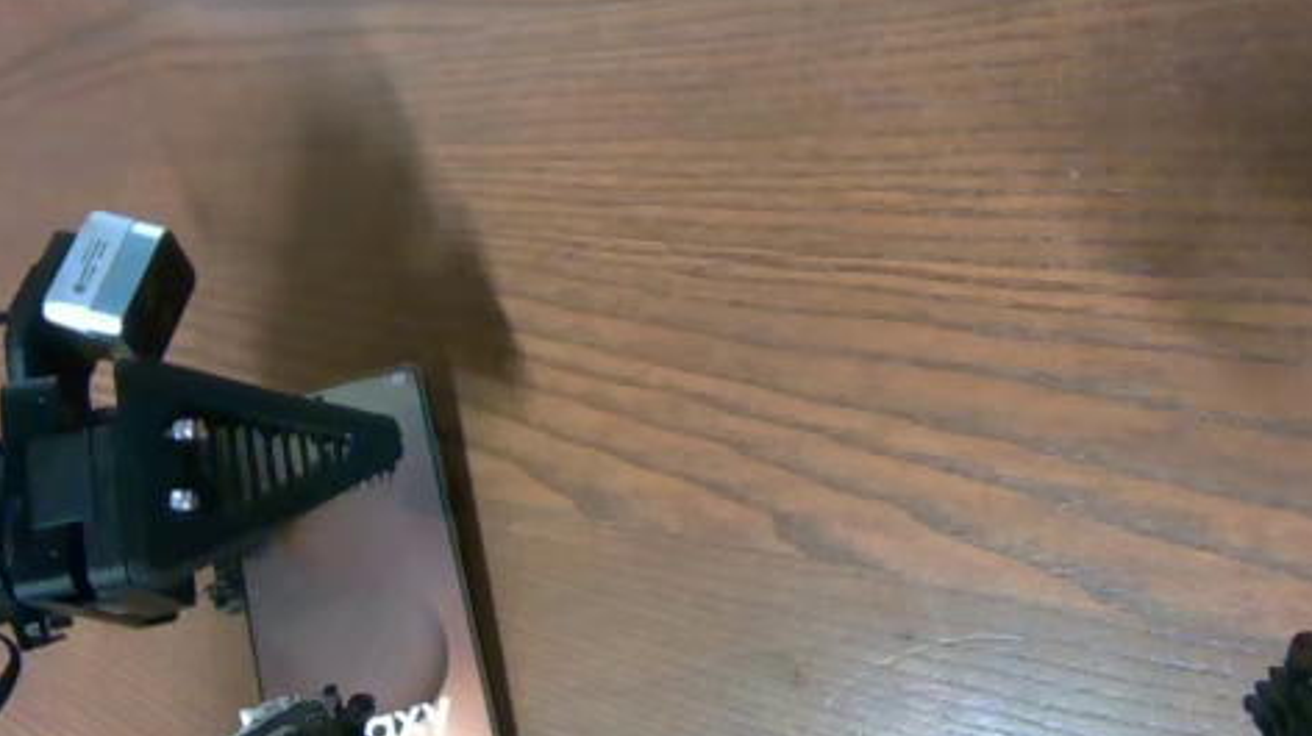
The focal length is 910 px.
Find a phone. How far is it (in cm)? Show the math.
Pixel: (359, 606)
Opposite edges: (252, 626), (464, 580)
Size in the image = √((464 - 252)² + (626 - 580)²) = 217 px
Actual size ≈ 8.1 cm
Depth = focal length × actual size / size in the image = 910 × 8.1 / 217 = 34.0 cm
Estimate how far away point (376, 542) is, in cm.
33.4
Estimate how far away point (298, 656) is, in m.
0.327
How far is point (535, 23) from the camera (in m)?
0.357
